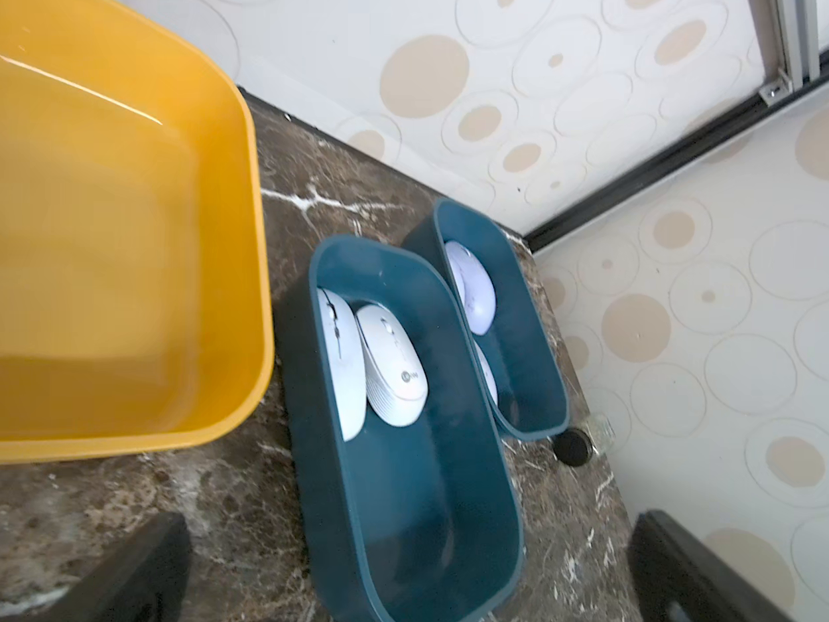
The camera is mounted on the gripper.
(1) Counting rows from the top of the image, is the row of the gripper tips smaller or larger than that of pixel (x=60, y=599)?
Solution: Smaller
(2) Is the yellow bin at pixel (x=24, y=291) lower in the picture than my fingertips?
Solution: No
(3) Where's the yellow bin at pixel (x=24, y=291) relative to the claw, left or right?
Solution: Left!
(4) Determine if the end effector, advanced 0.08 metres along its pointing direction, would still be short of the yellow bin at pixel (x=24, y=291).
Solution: Yes
